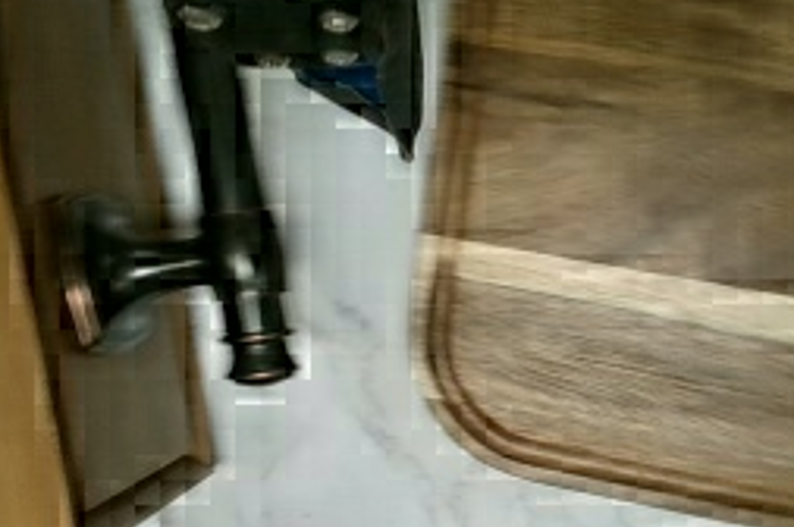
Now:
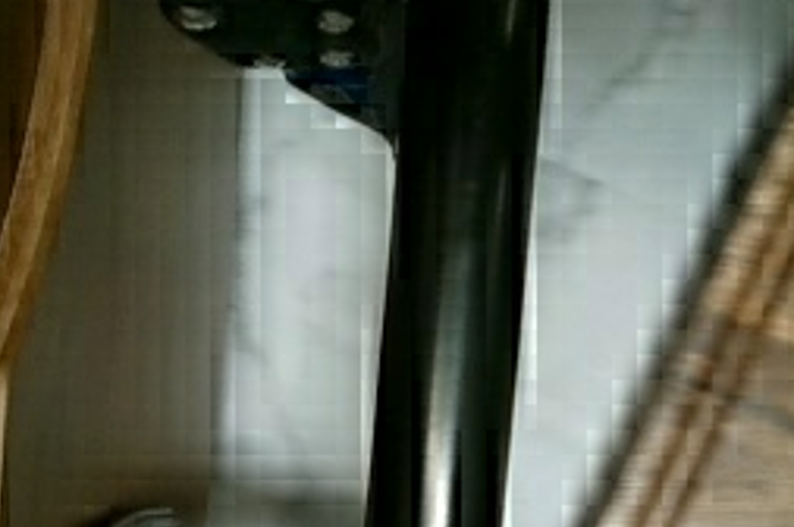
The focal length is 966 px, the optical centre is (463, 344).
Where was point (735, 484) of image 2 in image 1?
[495, 138]
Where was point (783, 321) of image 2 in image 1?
[495, 37]
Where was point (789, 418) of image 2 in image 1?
[515, 93]
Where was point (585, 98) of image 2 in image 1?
out of view
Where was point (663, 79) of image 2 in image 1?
out of view
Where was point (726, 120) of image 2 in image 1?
out of view
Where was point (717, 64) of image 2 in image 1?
out of view
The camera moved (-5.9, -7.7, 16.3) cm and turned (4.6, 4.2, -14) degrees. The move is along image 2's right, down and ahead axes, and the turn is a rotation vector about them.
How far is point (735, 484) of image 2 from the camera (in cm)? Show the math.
In image 1: (495, 138)
Lens distortion: small
Without the rotation = (495, 138) rotated by (-4.6, -4.2, 14) degrees = (464, 222)
Shift in x = 464 - 735 = -271 px
Pixels from centre = 464 - 463 = 1 px
Depth = (focal length · move right - pixels from centre · move ahead) / shift = (966 · (-5.9) - 1 · 16.3) / (-271) = (-5699.4 - 16.3) / (-271) = -5715.7 / (-271) = 21.1 cm
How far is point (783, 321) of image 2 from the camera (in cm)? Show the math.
In image 1: (495, 37)
Lens distortion: small
Without the rotation = (495, 37) rotated by (-4.6, -4.2, 14) degrees = (487, 128)
Shift in x = 487 - 783 = -296 px
Pixels from centre = 487 - 463 = 24 px
Depth = (focal length · move right - pixels from centre · move ahead) / shift = (966 · (-5.9) - 24 · 16.3) / (-296) = (-5699.4 - 391.2) / (-296) = -6090.6 / (-296) = 20.6 cm
